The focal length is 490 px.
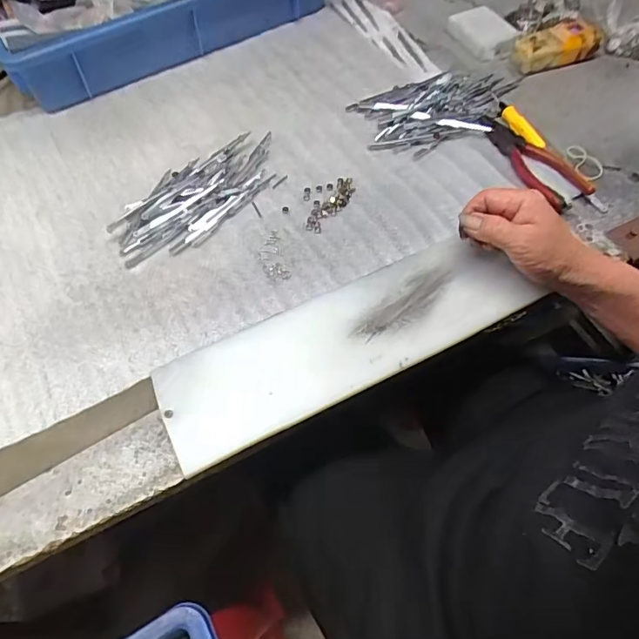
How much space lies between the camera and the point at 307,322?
0.42m

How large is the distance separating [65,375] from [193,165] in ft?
0.79

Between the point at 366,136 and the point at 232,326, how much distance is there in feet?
0.87

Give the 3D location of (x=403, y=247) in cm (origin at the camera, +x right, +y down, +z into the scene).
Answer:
(7.8, -6.7, 45.9)

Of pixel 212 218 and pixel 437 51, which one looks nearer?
pixel 212 218

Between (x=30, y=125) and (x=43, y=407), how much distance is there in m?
0.35

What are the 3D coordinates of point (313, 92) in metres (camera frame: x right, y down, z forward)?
(-0.007, -0.268, 0.583)

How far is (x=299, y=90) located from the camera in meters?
0.58

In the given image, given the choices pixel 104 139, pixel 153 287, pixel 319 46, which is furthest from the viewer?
pixel 319 46

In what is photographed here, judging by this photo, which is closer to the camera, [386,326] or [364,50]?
[386,326]

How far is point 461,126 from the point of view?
1.723 feet

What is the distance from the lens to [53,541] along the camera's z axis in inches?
13.38

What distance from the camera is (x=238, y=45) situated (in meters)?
0.61

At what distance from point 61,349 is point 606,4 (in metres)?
0.72

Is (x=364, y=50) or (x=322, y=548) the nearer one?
(x=322, y=548)

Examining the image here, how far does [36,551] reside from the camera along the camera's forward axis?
336mm

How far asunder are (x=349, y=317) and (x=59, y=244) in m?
0.29

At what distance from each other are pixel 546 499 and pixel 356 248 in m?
0.28

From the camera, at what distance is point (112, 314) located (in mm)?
432

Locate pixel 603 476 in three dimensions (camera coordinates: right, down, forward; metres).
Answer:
(0.137, 0.076, 0.238)

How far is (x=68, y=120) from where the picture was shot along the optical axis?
0.55 metres

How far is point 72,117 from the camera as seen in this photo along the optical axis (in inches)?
21.70

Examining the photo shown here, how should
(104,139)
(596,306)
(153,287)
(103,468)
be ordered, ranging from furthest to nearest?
(104,139), (153,287), (596,306), (103,468)
